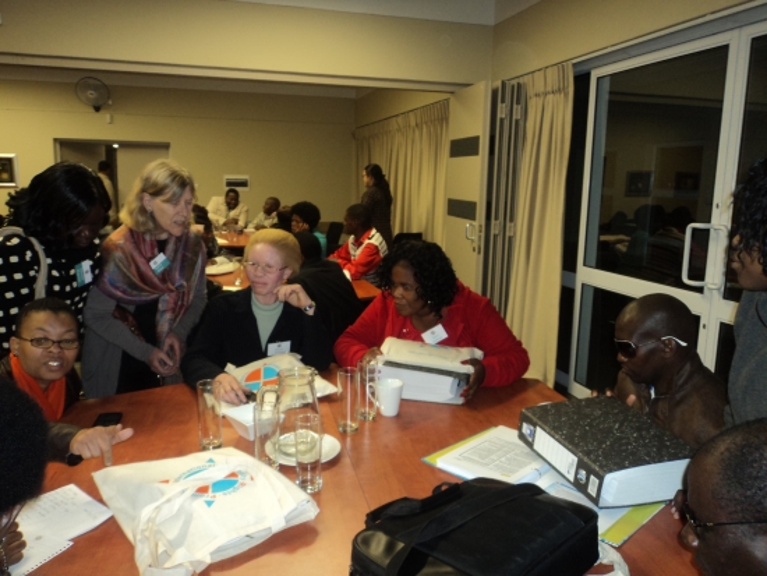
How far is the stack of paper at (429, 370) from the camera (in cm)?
186.6
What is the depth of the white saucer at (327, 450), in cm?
149.8
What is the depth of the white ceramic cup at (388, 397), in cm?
175.8
